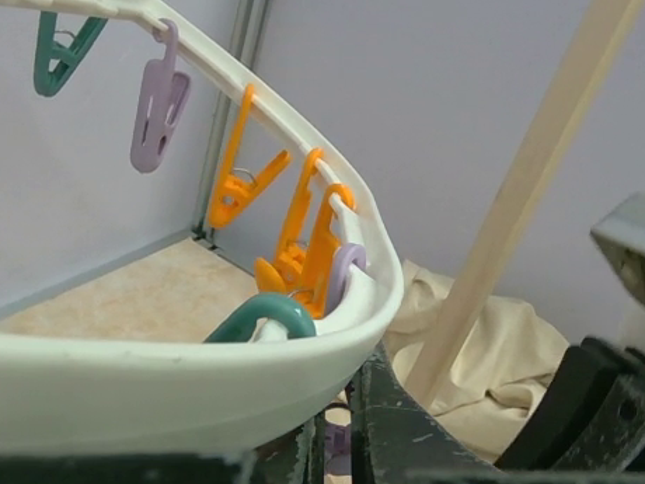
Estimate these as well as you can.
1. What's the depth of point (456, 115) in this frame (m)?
Close to 0.714m.
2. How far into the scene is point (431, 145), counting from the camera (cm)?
Somewhere near 74.0cm.
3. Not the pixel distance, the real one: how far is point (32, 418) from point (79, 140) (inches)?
Close to 25.9in.
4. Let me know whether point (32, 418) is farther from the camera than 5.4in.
no
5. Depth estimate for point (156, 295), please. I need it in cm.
Approximately 74.8cm.
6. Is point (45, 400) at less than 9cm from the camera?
yes
